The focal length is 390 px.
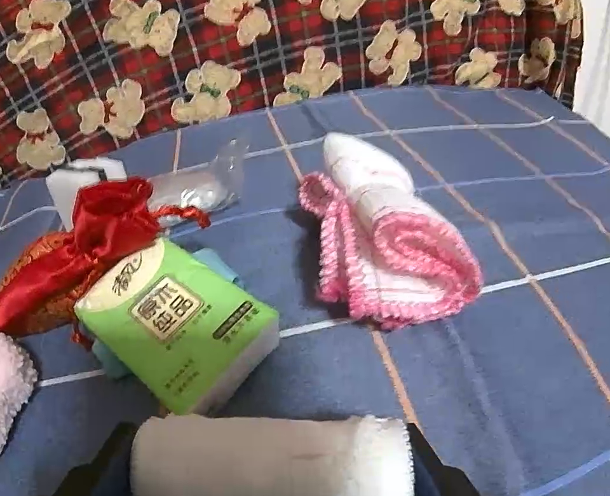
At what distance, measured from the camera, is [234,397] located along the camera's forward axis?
138mm

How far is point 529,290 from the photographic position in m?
0.168

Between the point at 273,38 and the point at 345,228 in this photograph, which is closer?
the point at 345,228

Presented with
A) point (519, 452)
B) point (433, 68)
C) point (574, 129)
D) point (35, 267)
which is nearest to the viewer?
point (519, 452)

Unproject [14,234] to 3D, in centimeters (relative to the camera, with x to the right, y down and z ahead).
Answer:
(-24.2, -2.4, 26.5)

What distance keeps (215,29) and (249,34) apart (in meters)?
0.034

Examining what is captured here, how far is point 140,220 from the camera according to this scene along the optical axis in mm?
144

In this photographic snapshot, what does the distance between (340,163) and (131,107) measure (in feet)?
0.910

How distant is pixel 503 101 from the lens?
0.382 m

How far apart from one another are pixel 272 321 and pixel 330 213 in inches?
2.19

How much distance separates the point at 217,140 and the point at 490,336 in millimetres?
276

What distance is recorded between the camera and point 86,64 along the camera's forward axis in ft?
1.015

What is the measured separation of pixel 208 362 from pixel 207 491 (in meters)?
0.046

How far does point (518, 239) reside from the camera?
19.9cm

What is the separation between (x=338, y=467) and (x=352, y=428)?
1.2 cm

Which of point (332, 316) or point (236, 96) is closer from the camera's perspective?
point (332, 316)

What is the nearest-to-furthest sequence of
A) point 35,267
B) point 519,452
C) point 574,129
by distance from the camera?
point 519,452, point 35,267, point 574,129

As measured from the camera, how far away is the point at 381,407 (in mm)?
130

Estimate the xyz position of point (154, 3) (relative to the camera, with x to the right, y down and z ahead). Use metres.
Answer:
(-0.130, -0.241, 0.299)

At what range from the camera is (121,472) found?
8.0cm

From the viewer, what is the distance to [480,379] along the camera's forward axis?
0.134 metres

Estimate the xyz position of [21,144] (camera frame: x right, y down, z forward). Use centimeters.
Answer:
(-29.4, -12.8, 32.9)

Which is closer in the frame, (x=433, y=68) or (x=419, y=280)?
(x=419, y=280)
